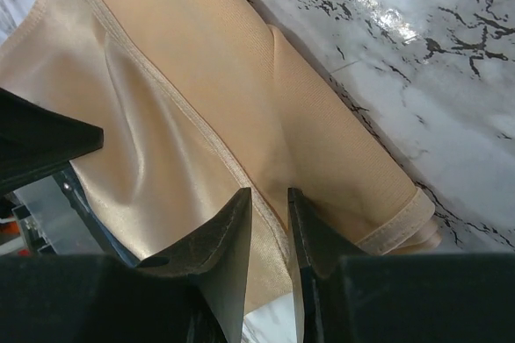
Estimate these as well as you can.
1. What is the depth value of the cloth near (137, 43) in cm?
approximately 17.6 cm
2. Tell me the sideways distance I'd have to cover to line up with the cloth. Report lengths in cm.
left: 6.8 cm
